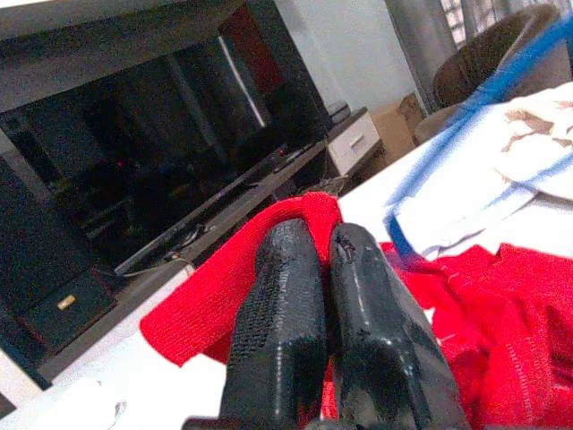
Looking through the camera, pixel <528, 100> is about 17 inches away.
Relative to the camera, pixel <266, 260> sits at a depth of 3 inches.
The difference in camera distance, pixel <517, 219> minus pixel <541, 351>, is 8 inches.
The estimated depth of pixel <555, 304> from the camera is 8 inches.
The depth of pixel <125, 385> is 20 inches.
